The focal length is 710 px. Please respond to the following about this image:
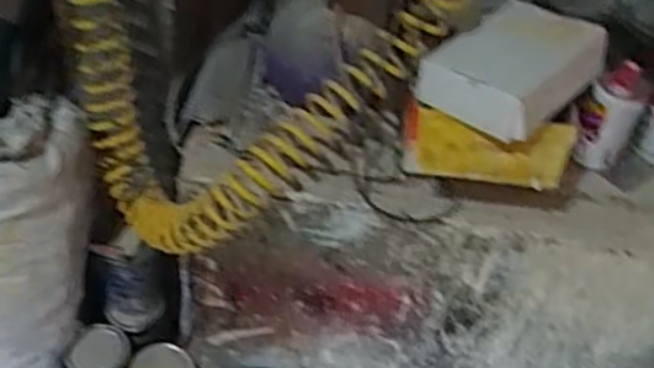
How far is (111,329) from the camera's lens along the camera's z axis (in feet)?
4.195

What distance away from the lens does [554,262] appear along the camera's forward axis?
96.7cm

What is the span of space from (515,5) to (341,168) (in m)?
0.331

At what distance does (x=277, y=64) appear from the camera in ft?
3.409

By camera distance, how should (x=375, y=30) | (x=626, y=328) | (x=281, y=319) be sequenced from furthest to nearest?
(x=281, y=319) → (x=626, y=328) → (x=375, y=30)

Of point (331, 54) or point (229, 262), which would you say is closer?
point (331, 54)

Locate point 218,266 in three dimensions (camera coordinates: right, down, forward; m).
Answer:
(-0.163, 0.124, 1.066)

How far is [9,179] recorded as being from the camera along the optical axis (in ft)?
3.189

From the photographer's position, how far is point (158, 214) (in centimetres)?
95.3

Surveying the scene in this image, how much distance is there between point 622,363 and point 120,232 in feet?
2.666

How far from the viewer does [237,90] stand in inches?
41.96

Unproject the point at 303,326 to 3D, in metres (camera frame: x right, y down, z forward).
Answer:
(-0.038, 0.229, 1.147)

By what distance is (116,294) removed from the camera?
1.259 meters

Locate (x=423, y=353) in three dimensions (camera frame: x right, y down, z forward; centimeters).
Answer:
(15.4, 27.3, 115.8)

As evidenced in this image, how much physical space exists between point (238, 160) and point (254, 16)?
30.6 centimetres

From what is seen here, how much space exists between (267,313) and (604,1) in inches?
27.81

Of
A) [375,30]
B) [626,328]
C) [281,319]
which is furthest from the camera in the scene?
[281,319]

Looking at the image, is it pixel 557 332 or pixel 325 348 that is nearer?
pixel 557 332

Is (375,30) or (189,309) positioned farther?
(189,309)

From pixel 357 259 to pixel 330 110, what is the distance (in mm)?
217

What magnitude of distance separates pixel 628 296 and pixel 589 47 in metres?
0.341

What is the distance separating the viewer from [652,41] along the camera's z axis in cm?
113.8

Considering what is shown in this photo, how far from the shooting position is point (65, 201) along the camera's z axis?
1.048 metres
